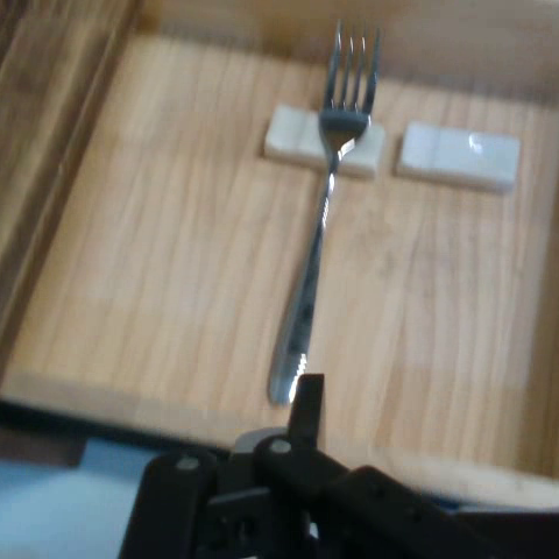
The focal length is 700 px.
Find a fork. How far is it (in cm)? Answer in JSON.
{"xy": [342, 117], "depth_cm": 44.5}
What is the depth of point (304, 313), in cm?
43.3
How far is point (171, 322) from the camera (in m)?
0.43
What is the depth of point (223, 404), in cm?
41.8
